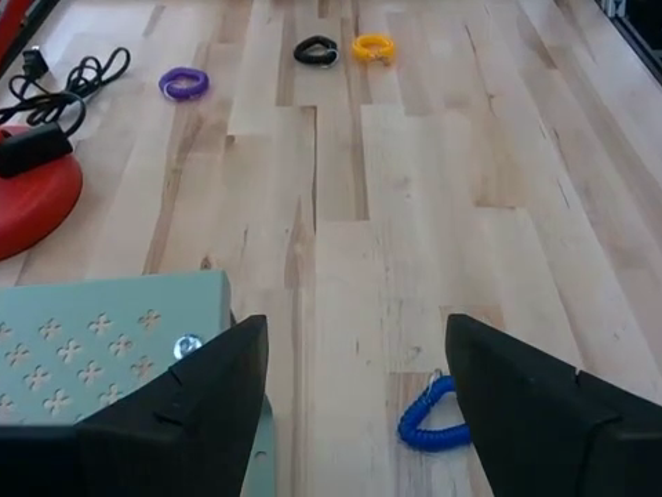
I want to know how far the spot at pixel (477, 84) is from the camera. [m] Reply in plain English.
Its depth is about 0.480 metres.

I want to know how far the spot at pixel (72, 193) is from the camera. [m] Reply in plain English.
Its depth is about 0.371 metres.

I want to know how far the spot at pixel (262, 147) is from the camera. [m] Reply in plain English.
Its depth is about 0.420 metres.

